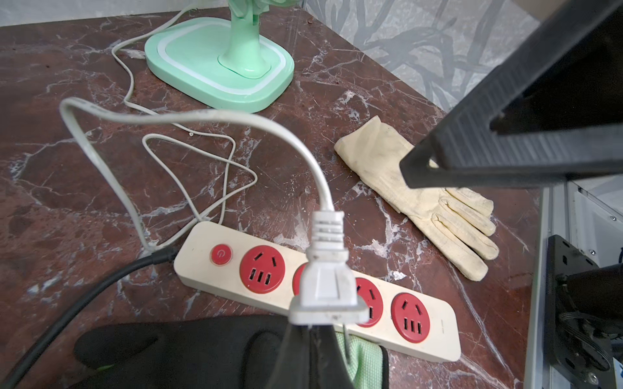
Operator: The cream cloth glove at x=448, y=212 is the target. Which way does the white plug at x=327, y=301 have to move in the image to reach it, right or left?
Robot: right
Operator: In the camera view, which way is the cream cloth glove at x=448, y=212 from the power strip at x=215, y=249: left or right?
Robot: right
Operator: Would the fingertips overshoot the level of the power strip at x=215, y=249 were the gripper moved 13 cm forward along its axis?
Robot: yep
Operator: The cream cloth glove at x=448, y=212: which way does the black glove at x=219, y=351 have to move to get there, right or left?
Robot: right
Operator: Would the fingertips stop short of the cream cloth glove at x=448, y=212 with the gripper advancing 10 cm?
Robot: yep
